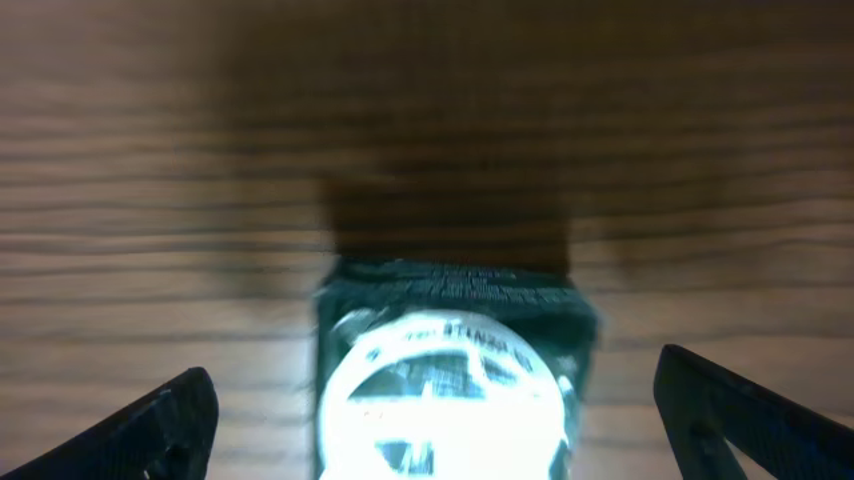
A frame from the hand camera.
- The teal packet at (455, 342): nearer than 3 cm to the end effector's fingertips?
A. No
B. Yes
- B.
